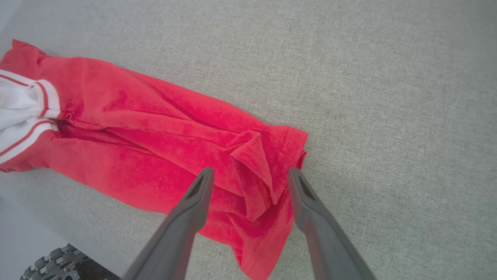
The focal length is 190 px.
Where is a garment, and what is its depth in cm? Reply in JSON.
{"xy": [155, 128], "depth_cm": 17.2}
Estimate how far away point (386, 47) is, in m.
0.18
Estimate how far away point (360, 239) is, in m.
0.15
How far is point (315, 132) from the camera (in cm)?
17.4
